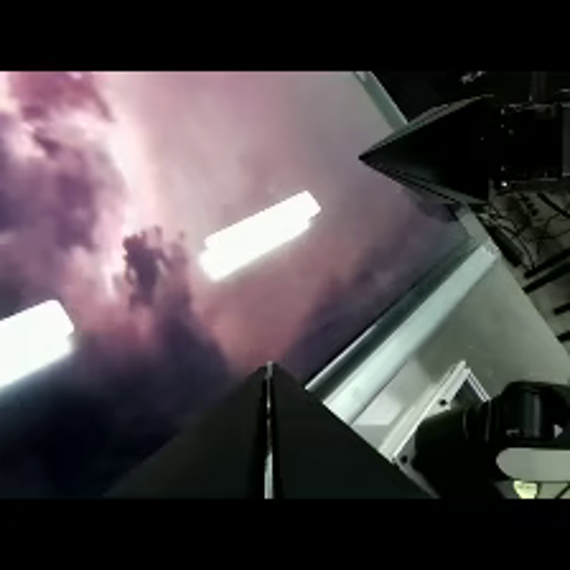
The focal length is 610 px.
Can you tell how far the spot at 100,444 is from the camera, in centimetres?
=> I'd estimate 50.0cm.
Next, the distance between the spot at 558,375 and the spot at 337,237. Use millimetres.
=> I get 528mm.
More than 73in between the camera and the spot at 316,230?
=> nope
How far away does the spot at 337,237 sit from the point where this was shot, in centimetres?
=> It's 83.7cm away.
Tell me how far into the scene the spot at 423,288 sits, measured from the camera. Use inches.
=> About 36.3in.
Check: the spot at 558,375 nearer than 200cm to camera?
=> yep
